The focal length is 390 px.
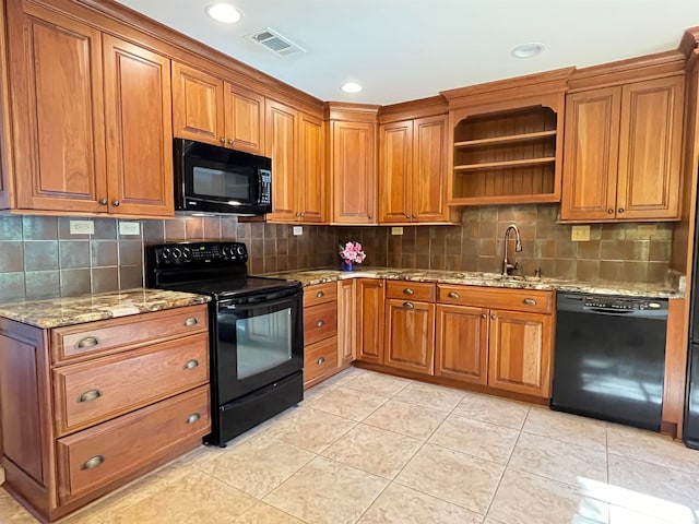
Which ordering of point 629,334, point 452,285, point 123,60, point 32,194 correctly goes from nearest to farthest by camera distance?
point 32,194, point 123,60, point 629,334, point 452,285

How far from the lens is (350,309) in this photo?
132 inches

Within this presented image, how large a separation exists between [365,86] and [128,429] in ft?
8.92

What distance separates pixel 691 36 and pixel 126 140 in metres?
3.14

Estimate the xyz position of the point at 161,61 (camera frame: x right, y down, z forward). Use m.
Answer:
(-1.06, -1.13, 2.18)

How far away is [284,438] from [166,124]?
1.96 meters

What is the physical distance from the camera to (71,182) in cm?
185

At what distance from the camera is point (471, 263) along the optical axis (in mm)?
3490

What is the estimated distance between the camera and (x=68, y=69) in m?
1.82

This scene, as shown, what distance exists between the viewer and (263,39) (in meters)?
2.24

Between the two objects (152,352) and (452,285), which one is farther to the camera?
(452,285)

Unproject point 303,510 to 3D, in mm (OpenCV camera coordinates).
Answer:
(-207, 1106, 1728)

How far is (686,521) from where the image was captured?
65.2 inches

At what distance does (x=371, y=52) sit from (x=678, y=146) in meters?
2.03

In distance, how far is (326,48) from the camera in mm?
2354

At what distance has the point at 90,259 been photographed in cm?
218

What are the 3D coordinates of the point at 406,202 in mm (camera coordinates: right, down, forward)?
(514, -533, 3477)

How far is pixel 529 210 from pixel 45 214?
323 cm

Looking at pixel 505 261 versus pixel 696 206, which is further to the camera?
pixel 505 261

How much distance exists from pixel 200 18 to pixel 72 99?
0.76m

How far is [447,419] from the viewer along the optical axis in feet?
8.48

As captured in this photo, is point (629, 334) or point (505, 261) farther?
point (505, 261)

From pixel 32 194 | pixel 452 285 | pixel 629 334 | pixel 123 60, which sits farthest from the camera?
pixel 452 285
